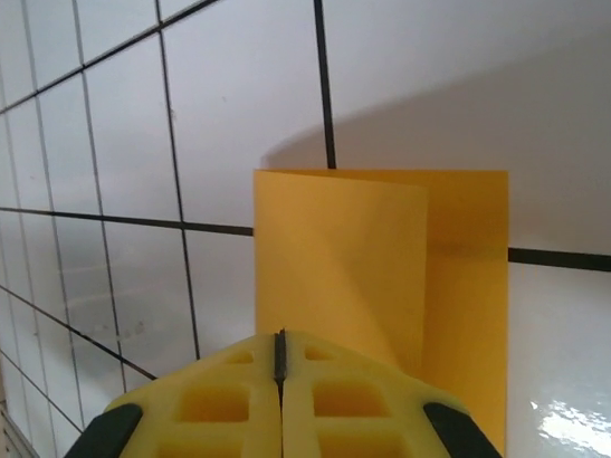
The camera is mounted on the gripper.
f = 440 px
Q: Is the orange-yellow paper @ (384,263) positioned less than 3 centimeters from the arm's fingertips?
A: No.
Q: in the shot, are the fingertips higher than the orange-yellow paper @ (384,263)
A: No.
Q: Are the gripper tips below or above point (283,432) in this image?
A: Above.
